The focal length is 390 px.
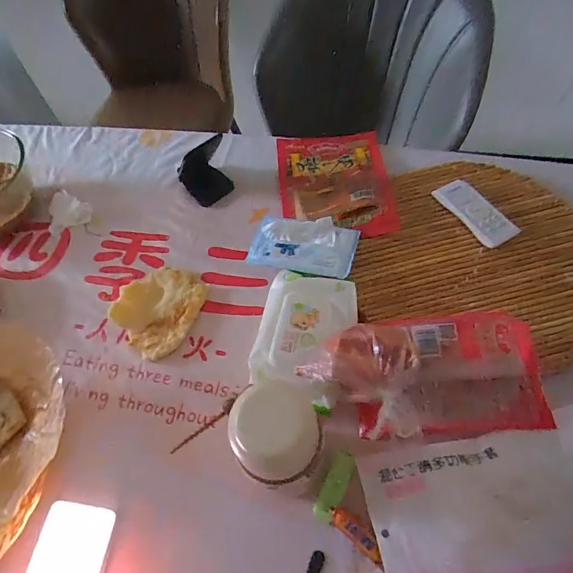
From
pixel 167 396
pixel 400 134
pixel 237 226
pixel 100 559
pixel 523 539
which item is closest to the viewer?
pixel 523 539

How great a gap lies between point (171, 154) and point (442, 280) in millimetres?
514

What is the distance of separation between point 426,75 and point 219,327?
0.751m

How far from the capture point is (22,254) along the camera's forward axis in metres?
0.629

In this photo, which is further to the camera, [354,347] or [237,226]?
[237,226]

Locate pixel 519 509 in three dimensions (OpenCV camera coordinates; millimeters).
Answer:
(220, 211, 375)

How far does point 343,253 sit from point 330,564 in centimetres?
36.5

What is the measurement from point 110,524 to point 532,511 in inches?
16.82

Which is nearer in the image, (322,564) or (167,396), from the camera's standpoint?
(322,564)

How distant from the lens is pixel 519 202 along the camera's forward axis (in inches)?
24.27

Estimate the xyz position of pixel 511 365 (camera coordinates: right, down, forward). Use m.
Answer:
(0.262, 0.092, 0.460)

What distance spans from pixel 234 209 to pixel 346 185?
19.0cm

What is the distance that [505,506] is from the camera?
378 millimetres

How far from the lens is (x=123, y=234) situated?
0.636 m

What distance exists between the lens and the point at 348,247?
0.568m

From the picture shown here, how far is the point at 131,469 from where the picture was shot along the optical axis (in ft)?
1.547

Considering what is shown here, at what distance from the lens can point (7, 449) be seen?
46.4cm

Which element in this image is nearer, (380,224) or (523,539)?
(523,539)

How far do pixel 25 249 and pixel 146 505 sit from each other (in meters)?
0.441

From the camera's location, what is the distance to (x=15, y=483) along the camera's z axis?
45.1cm

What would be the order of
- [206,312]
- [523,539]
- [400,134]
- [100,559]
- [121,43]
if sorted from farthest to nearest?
[121,43] → [400,134] → [206,312] → [100,559] → [523,539]

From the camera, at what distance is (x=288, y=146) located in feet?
2.349

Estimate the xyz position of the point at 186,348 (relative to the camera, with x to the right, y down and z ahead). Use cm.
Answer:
(-13.5, 8.3, 53.3)
